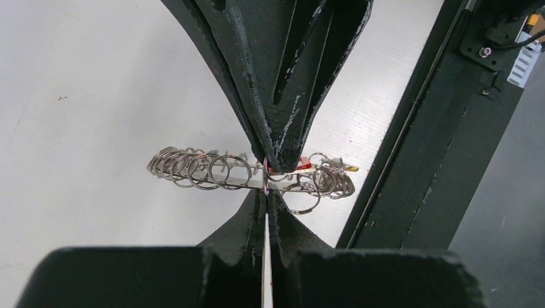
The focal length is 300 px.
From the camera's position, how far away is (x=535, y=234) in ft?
1.404

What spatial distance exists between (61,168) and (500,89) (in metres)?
0.607

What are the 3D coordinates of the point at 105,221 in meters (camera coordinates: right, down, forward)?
(-0.220, 0.088, 0.382)

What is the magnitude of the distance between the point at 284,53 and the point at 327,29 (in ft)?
0.079

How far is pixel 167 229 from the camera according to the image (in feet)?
1.275

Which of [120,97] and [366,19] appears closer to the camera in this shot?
[366,19]

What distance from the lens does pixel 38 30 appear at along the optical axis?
368 mm

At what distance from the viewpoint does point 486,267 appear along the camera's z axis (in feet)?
1.390

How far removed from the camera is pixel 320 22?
0.122 meters

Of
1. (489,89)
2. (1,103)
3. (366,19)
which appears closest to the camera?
(366,19)

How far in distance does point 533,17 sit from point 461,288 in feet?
1.834

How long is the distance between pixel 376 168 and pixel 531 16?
30.8 cm

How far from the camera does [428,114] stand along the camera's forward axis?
0.410m

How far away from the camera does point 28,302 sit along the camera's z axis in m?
0.030

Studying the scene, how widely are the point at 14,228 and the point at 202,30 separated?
0.432 meters

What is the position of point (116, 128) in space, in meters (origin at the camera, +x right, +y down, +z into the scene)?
(-0.203, -0.033, 0.379)

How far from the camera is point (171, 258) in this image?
0.107 feet

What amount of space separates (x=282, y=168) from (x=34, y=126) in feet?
1.282

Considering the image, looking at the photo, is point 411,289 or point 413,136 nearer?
point 411,289

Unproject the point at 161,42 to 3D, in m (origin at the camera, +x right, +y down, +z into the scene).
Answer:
(-0.143, -0.143, 0.380)

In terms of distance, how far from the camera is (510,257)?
0.426 m

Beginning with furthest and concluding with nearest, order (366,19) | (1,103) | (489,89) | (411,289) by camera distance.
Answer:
1. (489,89)
2. (1,103)
3. (366,19)
4. (411,289)

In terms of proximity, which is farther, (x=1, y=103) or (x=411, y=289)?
(x=1, y=103)
